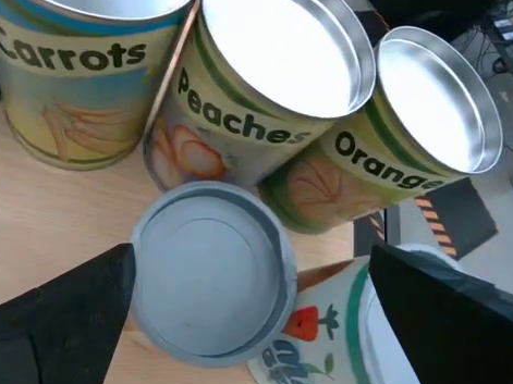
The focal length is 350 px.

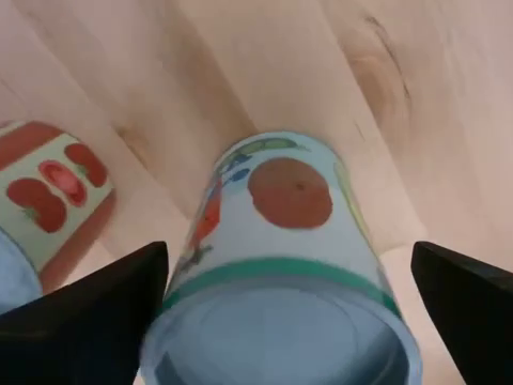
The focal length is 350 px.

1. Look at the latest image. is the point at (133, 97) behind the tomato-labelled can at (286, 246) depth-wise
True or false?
true
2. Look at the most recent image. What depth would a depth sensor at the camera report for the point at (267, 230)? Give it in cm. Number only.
8.4
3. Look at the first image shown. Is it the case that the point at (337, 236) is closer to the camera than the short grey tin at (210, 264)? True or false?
false
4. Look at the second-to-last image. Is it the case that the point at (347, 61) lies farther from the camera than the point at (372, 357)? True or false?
true
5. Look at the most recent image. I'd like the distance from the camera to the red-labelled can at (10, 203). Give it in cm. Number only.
10.4
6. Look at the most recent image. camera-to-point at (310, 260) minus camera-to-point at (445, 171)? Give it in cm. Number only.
-7.1
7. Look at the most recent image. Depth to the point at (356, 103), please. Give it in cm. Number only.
13.5
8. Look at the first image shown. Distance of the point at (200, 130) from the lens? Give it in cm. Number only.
13.7
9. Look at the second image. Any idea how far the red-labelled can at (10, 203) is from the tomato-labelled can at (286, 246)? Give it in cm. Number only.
8.5
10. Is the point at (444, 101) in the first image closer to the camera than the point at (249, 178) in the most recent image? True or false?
false
